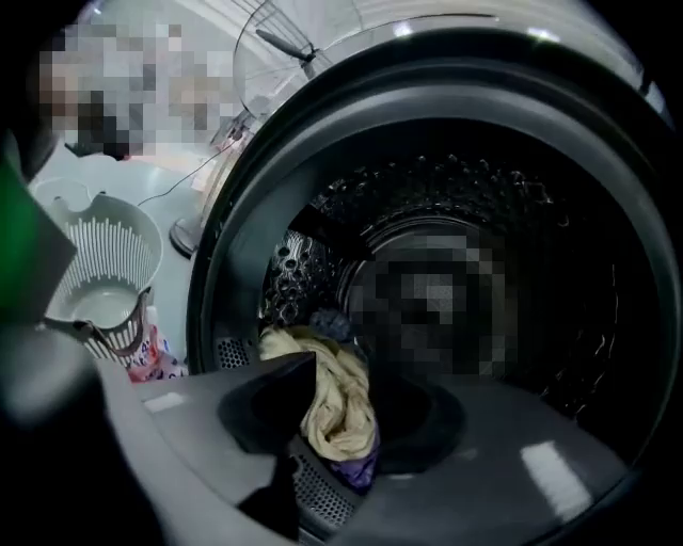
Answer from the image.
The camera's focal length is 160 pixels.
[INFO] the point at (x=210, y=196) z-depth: 71.7 cm
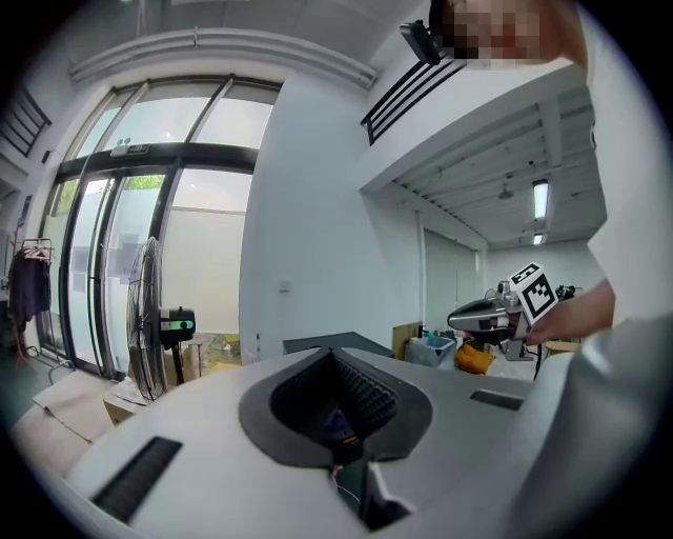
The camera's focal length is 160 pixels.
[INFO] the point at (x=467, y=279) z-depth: 317.3 cm
